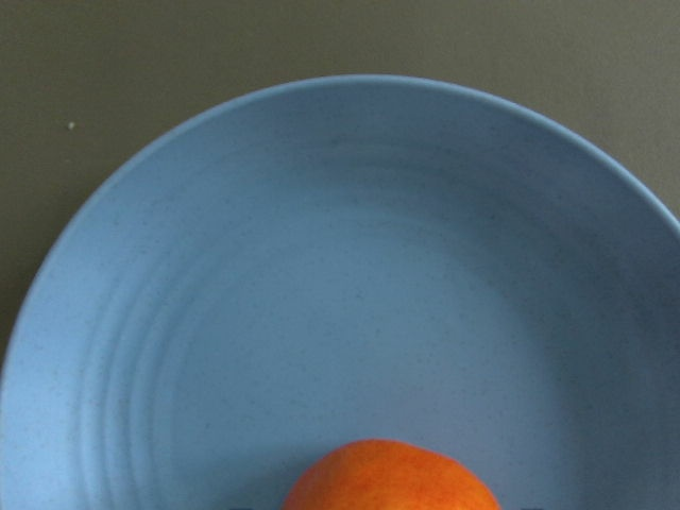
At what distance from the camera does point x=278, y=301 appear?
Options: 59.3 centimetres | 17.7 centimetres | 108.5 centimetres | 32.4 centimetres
17.7 centimetres
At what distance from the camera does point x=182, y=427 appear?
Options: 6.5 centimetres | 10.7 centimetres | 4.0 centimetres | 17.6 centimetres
17.6 centimetres
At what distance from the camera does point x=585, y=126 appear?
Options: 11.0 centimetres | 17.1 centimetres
17.1 centimetres
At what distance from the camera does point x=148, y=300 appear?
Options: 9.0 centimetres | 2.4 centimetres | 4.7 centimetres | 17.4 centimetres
17.4 centimetres
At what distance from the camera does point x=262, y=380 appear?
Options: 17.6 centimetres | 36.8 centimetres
17.6 centimetres
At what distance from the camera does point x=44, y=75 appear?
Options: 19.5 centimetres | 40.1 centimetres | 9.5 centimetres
19.5 centimetres
